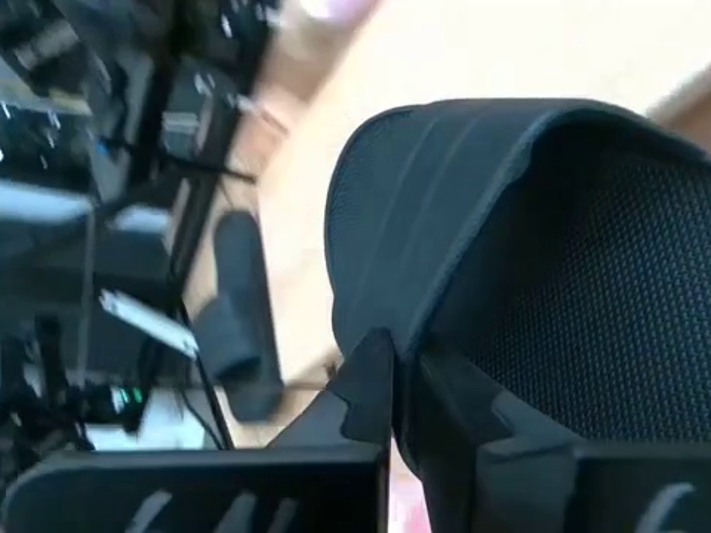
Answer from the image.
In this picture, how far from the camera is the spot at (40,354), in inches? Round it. 34
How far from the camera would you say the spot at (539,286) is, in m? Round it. 0.13
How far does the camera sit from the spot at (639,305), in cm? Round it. 11
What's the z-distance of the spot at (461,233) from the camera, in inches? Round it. 4
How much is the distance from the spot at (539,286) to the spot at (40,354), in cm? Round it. 97
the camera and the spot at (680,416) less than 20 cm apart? Yes
